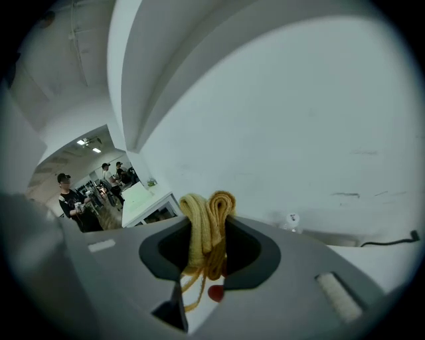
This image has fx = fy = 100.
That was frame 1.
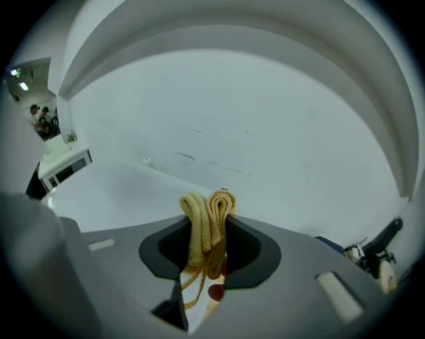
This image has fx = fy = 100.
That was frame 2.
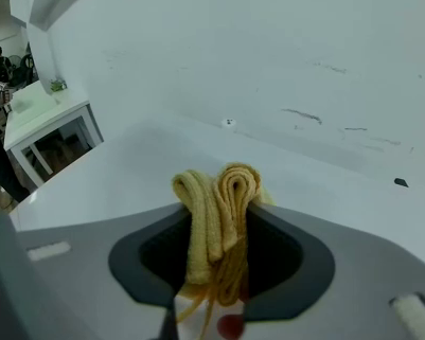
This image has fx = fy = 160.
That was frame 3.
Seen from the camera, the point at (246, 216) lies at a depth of ten centimetres.
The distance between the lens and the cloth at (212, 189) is ten centimetres.
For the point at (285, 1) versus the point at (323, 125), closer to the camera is the point at (285, 1).
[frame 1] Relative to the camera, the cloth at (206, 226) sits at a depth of eight centimetres.
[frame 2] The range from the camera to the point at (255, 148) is twenty-eight centimetres.
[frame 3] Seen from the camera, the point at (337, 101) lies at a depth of twenty-one centimetres.
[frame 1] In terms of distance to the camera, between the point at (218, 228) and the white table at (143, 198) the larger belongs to the white table at (143, 198).
